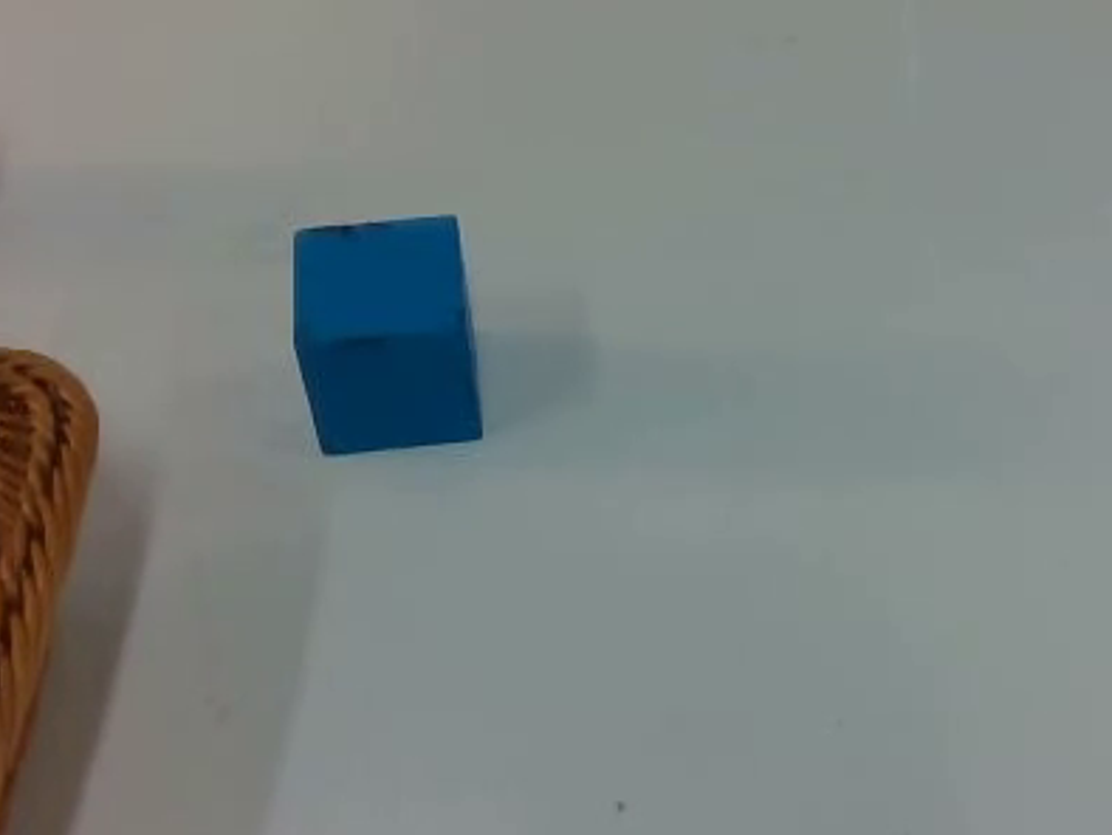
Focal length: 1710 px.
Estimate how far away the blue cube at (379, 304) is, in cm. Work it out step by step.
Actual size ≈ 6.7 cm
Edges: (371, 224), (395, 446)
Size in pixels = √((395 - 371)² + (446 - 224)²) = 223 px
Depth = focal length × actual size / size in pixels = 1710 × 6.7 / 223 = 51.4 cm
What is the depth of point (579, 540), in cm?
50.3
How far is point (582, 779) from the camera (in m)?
0.450
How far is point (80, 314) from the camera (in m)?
0.572
